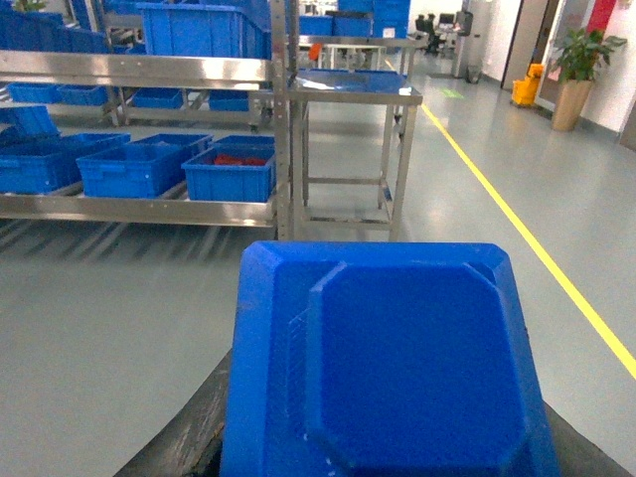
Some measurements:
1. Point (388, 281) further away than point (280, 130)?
No
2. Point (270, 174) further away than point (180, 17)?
Yes
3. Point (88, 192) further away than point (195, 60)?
Yes
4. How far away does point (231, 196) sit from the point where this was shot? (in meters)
1.68
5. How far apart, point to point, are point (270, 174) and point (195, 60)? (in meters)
0.54
